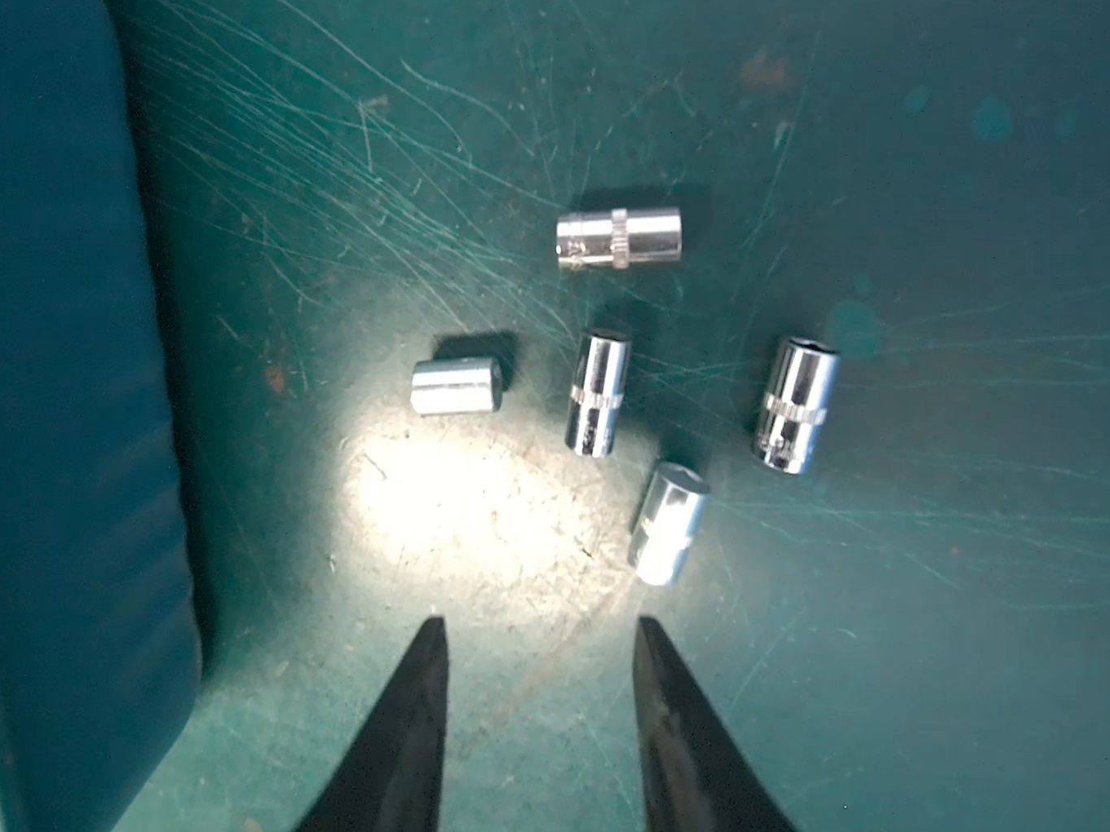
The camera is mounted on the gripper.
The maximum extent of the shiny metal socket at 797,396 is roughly 27 mm.
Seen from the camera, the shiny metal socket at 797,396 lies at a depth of 117 mm.
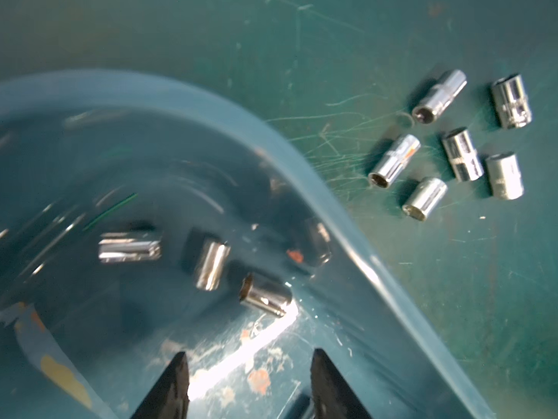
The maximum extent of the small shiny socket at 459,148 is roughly 27 mm.
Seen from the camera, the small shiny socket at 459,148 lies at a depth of 135 mm.
